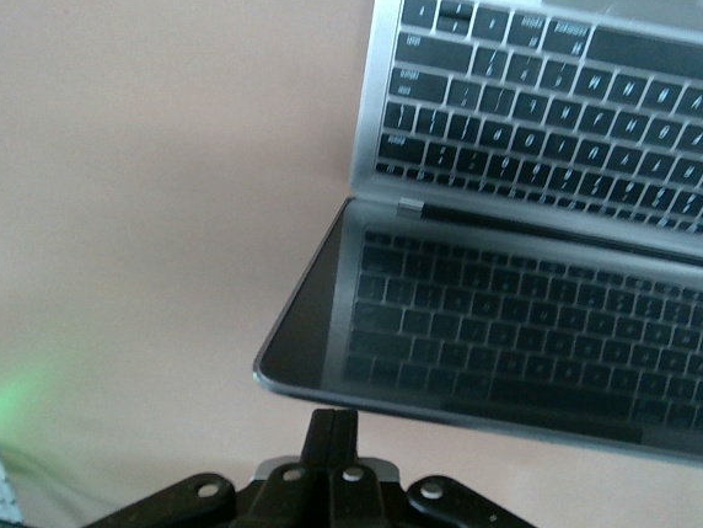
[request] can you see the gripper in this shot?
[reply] Yes, part of a black gripper shows at the bottom edge.
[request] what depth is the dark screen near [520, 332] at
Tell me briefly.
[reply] About 0.213 m from the camera.
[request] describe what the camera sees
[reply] An open silver laptop with black keys lies on a pale surface, its keyboard reflected in the dark screen, with a black gripper at the bottom edge and a faint green glow at the left.
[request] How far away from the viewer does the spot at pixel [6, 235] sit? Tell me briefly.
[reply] Estimated at 0.359 m.
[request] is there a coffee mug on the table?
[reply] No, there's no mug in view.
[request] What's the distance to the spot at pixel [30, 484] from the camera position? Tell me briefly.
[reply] 0.514 m, roughly.
